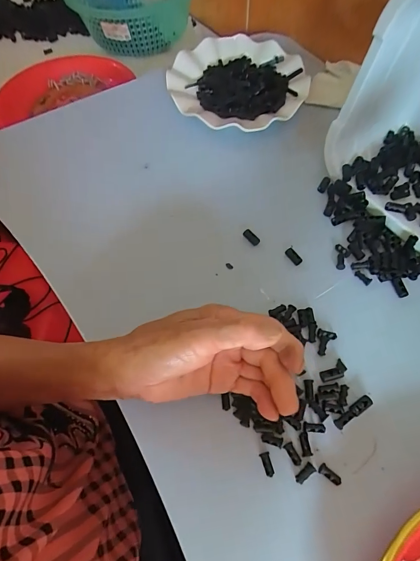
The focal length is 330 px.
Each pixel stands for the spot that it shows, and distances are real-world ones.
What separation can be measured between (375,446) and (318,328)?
9.9cm

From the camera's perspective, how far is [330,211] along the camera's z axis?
0.362 metres

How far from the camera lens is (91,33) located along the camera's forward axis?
672 millimetres

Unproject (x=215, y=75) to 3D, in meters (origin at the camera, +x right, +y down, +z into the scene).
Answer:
(0.007, -0.266, 0.436)

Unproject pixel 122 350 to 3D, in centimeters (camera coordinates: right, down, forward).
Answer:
(-5.8, 4.7, 22.4)

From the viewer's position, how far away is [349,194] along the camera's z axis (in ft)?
1.184

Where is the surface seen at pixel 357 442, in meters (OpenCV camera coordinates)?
(0.114, 0.125, 0.259)

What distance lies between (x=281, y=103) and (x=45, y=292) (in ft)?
1.637

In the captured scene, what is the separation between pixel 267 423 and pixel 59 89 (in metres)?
0.676

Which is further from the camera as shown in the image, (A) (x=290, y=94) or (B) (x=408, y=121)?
(A) (x=290, y=94)

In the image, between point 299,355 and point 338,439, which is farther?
point 338,439

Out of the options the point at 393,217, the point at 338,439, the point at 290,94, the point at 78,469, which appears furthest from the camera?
the point at 290,94

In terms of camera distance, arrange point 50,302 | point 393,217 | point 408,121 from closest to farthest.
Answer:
point 393,217
point 408,121
point 50,302

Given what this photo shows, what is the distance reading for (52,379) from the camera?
0.258 meters

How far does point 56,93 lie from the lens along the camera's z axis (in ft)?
2.021

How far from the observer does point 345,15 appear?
21.59 inches

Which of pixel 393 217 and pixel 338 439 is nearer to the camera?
pixel 338 439

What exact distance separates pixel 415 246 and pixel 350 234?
2.41 inches

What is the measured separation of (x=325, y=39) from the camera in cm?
57.9

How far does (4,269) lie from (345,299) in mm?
608

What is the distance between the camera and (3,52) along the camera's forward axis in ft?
2.357

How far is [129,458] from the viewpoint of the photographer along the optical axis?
0.452 m

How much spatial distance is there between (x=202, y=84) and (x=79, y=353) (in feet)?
1.231
